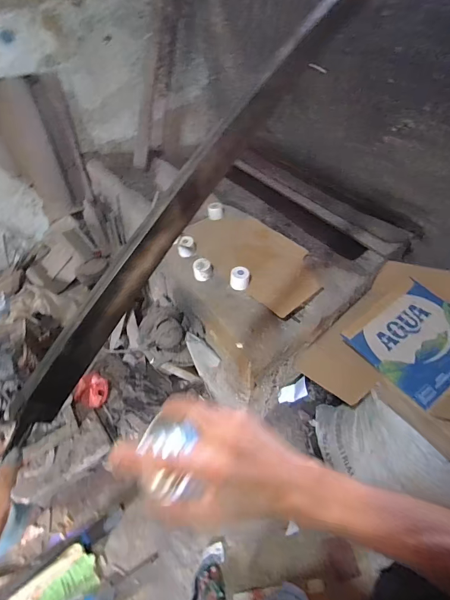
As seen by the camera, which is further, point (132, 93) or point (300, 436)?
point (132, 93)

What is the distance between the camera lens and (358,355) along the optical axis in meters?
1.17

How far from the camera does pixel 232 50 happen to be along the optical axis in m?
1.74

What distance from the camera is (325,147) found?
1639mm

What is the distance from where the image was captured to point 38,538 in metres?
1.37

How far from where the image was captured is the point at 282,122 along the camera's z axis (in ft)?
5.36

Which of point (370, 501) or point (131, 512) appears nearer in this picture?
point (370, 501)

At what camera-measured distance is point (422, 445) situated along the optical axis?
975 mm

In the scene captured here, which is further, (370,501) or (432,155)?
(432,155)

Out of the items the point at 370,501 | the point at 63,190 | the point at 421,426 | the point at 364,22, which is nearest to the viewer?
the point at 370,501

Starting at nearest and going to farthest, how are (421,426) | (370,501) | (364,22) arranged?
(370,501)
(421,426)
(364,22)

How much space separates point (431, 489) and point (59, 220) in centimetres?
194.7

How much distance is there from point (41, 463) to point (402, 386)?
4.587 feet

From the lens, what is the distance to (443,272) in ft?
4.02

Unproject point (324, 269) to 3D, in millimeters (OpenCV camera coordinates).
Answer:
(360, -117, 1242)

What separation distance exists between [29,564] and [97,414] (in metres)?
0.56

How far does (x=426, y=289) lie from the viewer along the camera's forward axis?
1223mm

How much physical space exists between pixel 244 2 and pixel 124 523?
2.43 meters

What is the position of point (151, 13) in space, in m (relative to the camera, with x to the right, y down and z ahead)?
(-0.372, -1.458, 1.552)

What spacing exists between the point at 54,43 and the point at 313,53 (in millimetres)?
1205

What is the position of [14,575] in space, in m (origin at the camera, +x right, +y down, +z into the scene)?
(-0.796, 1.026, 1.311)

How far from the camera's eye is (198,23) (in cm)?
178.9

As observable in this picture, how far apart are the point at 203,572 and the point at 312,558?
1.328ft
